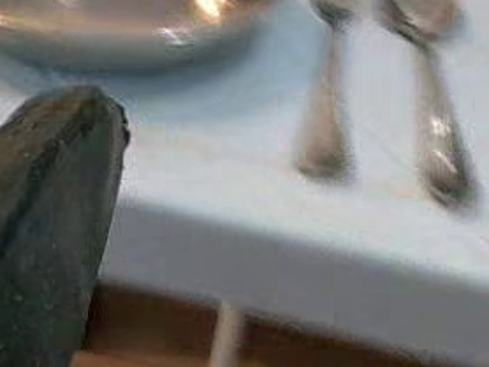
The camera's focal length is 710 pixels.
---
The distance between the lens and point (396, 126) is 28.2 cm.
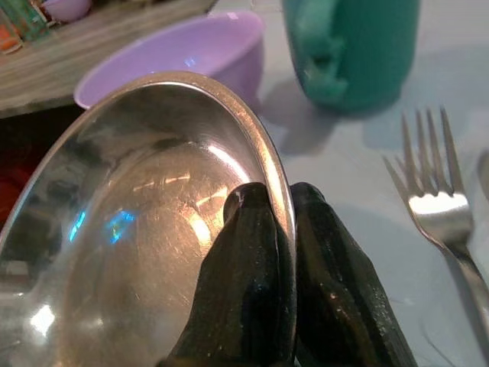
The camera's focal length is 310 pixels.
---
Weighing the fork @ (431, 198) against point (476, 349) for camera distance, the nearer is point (476, 349).
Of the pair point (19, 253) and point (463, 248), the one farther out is point (19, 253).
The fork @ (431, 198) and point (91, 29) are 74.4 cm apart.
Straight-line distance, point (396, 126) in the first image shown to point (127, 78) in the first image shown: 10.9 cm.
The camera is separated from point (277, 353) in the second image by 6.3 cm.
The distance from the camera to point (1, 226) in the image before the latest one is 6.8 cm.
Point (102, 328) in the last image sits 14.3 cm from the camera.
